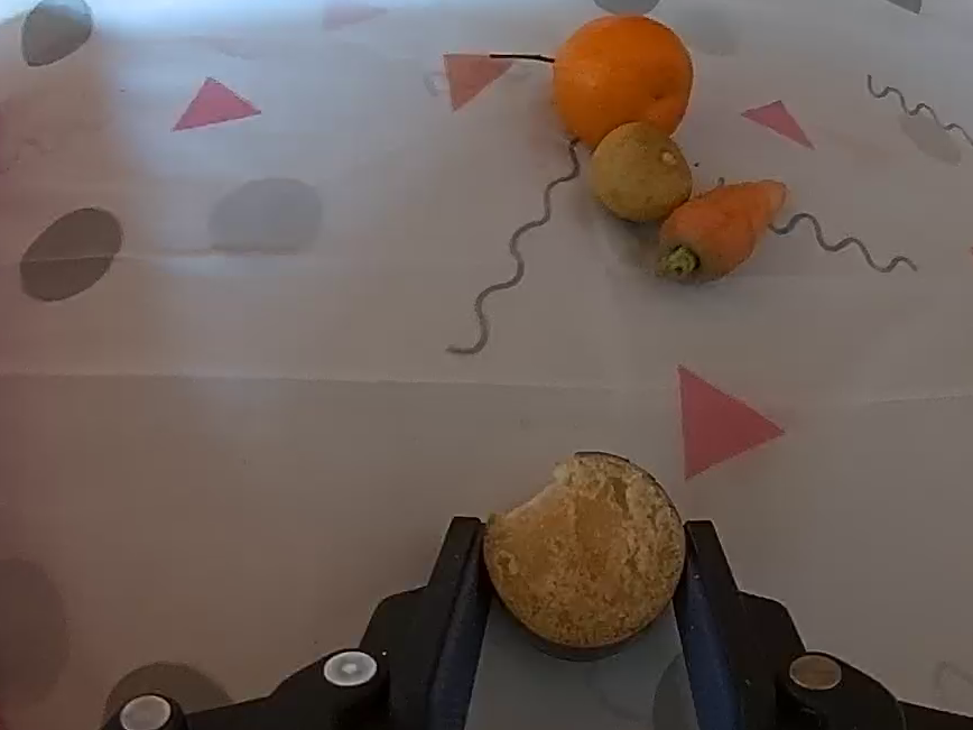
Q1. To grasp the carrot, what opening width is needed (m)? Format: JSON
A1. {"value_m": 0.026}

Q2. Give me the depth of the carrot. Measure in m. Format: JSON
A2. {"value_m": 0.160}

